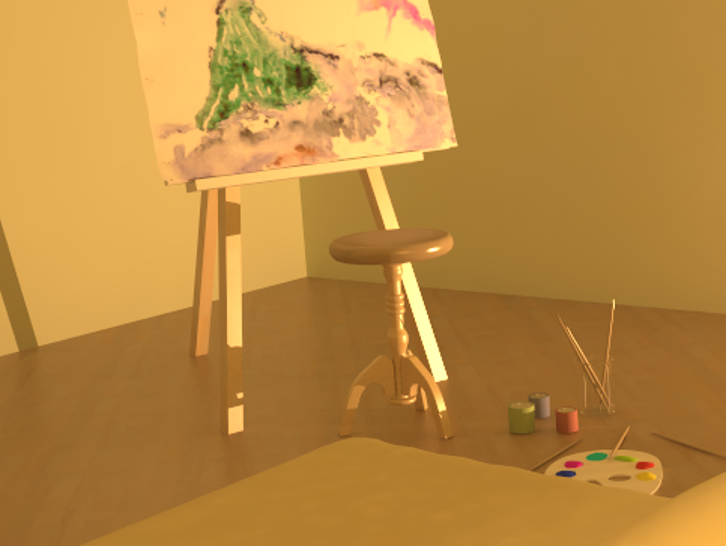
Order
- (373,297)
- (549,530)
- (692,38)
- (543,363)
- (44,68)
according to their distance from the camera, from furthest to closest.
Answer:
1. (373,297)
2. (44,68)
3. (692,38)
4. (543,363)
5. (549,530)

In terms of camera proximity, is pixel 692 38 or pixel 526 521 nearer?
pixel 526 521

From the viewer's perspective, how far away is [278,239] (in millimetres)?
6240

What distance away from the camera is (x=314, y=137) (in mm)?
4066

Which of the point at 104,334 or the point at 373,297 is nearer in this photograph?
the point at 104,334

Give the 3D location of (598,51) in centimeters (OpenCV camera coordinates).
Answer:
(91, -85, 509)

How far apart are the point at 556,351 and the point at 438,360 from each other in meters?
0.50

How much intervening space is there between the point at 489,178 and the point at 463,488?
3.62 meters

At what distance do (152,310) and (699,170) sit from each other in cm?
235

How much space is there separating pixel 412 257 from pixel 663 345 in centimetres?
134

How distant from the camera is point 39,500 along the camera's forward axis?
11.4 feet

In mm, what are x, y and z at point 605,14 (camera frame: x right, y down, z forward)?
(928, -992, 5047)

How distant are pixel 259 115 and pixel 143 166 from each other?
1.76 meters

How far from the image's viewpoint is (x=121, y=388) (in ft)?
14.9

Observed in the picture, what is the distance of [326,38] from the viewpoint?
413 cm

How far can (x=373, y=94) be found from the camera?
13.8ft

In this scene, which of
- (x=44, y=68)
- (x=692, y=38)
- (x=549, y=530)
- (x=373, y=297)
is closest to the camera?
(x=549, y=530)

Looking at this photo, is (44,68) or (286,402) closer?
(286,402)

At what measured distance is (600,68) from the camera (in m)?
5.10

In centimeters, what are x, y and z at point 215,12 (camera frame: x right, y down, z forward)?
(-44, -77, 394)

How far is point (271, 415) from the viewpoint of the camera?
4062mm

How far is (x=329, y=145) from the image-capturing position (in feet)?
13.4

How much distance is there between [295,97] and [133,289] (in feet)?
6.07
